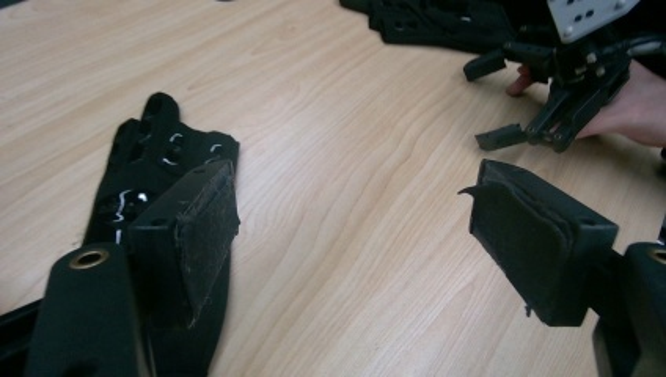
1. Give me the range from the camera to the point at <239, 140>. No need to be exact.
roughly 0.30m
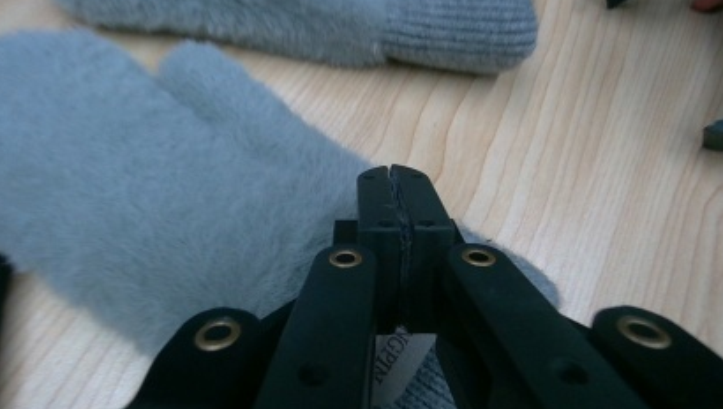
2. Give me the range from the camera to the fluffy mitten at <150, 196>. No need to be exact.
roughly 0.13m
